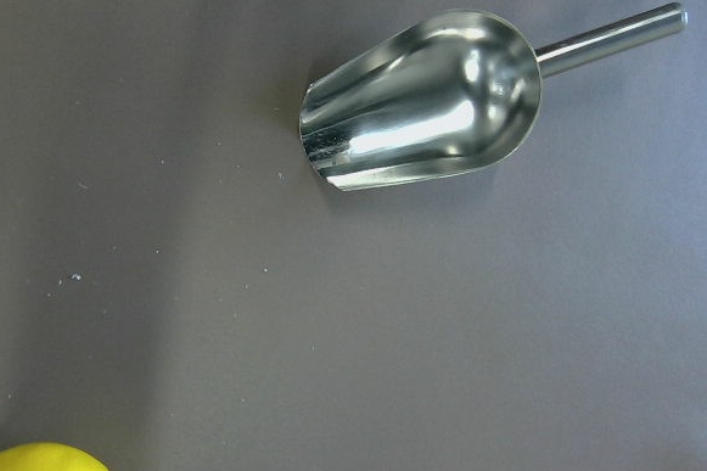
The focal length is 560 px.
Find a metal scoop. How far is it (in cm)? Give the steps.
Pixel: (424, 105)
Opposite edges: (459, 11), (523, 139)
Span in the image = sqrt((523 - 459)**2 + (139 - 11)**2) = 143 px
Actual span ~ 8.7 cm
Distance from the camera = focal length * actual span / span in the image = 560 * 8.7 / 143 = 34.1 cm
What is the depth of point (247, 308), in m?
0.369
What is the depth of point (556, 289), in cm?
39.1
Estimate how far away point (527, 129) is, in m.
0.345
